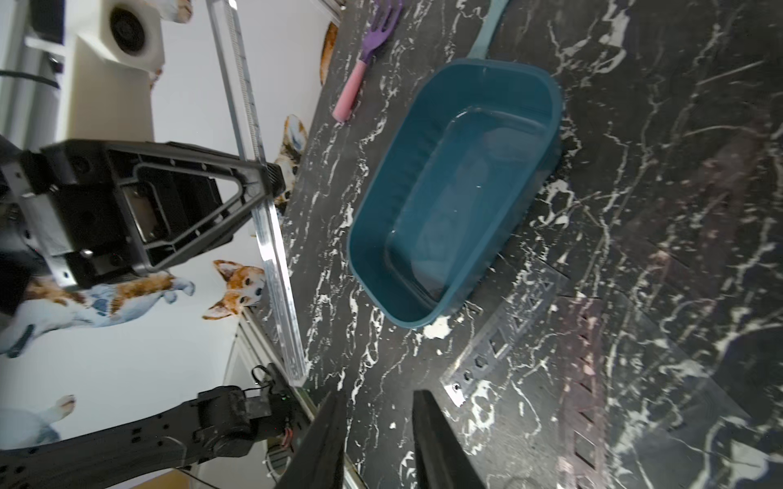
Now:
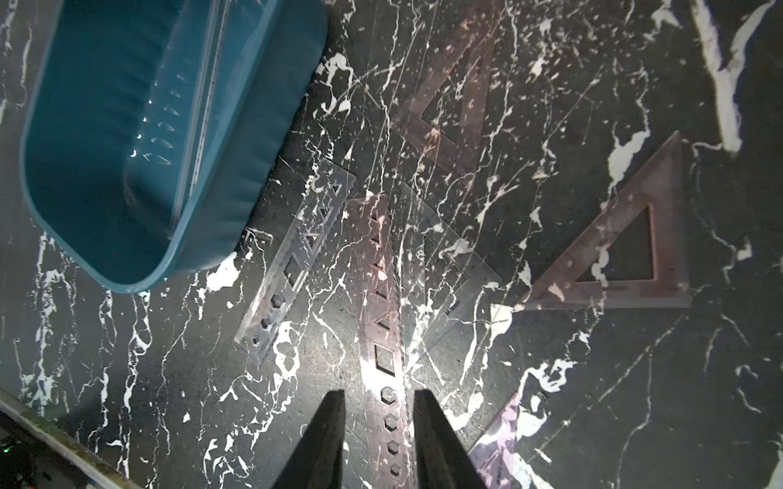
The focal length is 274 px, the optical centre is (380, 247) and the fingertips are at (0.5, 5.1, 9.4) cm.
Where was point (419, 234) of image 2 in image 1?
[636, 343]
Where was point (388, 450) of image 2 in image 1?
out of view
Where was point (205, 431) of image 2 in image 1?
[405, 442]
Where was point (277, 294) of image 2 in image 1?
[481, 356]
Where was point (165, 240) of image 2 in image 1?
[413, 294]
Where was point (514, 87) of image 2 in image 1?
[778, 224]
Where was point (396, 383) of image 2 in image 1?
[595, 477]
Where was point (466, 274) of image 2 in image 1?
[698, 398]
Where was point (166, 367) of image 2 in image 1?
[384, 382]
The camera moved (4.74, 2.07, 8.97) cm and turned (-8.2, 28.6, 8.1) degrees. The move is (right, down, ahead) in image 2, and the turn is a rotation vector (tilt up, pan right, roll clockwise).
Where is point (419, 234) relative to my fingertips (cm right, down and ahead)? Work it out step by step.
In image 1: (636, 343)
Lens distortion: small
Without the rotation = (636, 343) rotated by (8.2, -28.6, -8.1) degrees = (453, 264)
Shift in x = 453 - 419 = 34 px
Pixels from centre = 453 - 380 = 73 px
Depth = (focal length * move right - pixels from centre * move ahead) / shift = (274 * 4.74 - 73 * 8.97) / 34 = (1298.76 - 654.81) / 34 = 643.95 / 34 = 18.9 cm
Right of the camera = (x - centre x) * depth / focal length = (419 - 380) * 18.9 / 274 = 2.7 cm
Down from the camera = (y - centre y) * depth / focal length = (234 - 247) * 18.9 / 274 = -0.9 cm
From the fingertips = (right, down, depth) - fingertips = (2.7, -0.9, 18.9) - (0.5, 5.1, 9.4) = (2.2, -6.0, 9.5) cm
If I closed now, would that point be between the fingertips? no
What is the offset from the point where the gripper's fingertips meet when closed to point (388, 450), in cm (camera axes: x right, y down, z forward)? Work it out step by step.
In image 1: out of view, so can't triangulate
Estimated depth ≈ 19.8 cm
Right of the camera ≈ 0.6 cm
Down from the camera ≈ 13.7 cm
From the fingertips = (right, down, depth) - fingertips = (0.6, 13.7, 19.8) - (0.5, 5.1, 9.4) = (0.1, 8.6, 10.4) cm
If I closed now, would that point be between the fingertips? no
